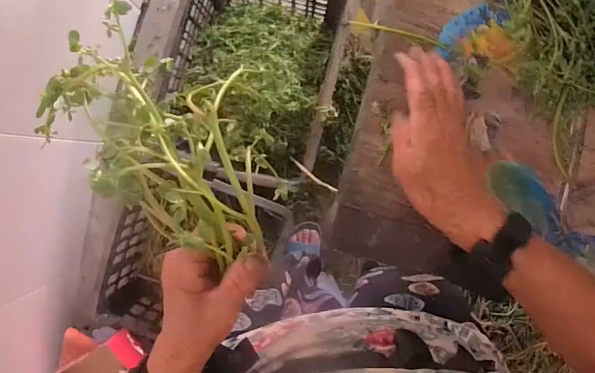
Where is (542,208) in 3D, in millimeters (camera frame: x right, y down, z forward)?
(251, 31, 380)

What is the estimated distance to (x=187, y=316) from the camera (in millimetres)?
280

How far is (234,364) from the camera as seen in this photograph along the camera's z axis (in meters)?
0.361

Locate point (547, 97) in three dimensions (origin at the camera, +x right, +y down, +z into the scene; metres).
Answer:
(0.260, -0.083, 0.371)

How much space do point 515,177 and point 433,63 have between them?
0.475 ft

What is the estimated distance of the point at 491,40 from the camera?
1.194 feet

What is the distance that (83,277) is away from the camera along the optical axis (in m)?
1.138

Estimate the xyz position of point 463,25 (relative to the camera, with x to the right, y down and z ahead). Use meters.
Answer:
(0.163, -0.153, 0.364)

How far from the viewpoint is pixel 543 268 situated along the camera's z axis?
0.273 m

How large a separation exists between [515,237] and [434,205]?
0.071m

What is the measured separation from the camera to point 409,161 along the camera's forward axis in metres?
0.329

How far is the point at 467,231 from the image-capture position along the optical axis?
31.0 centimetres

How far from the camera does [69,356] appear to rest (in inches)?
38.74

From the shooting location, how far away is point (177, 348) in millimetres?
289
